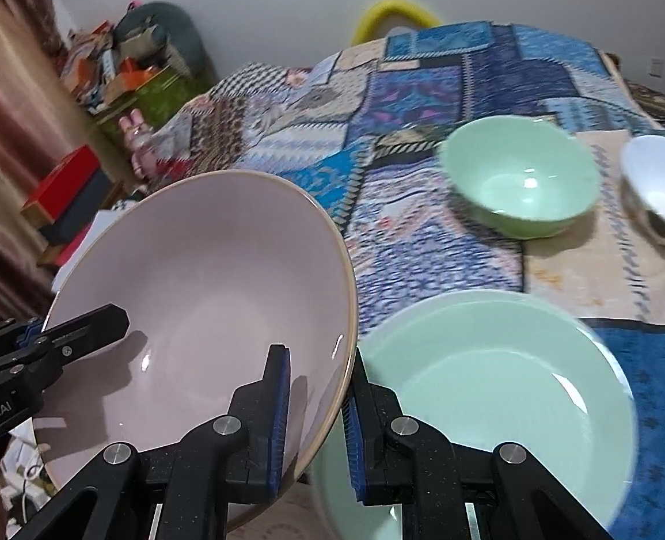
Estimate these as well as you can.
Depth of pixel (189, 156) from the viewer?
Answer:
It's roughly 93.9 centimeters from the lens.
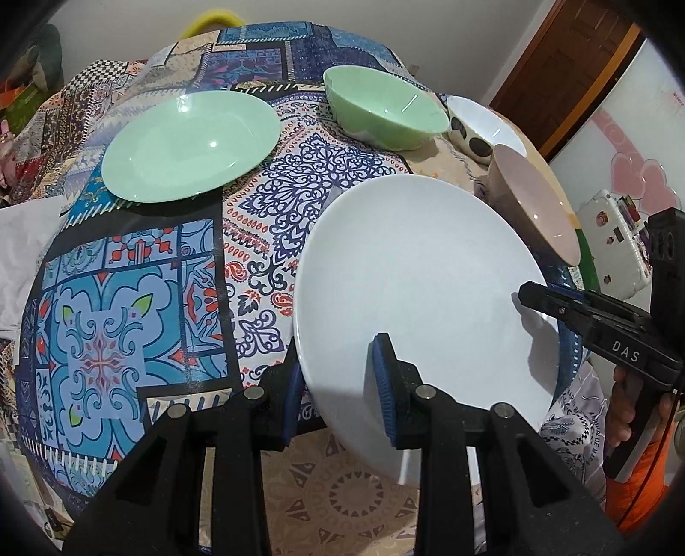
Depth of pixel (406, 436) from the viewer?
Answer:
It's roughly 6.4 centimeters from the lens.
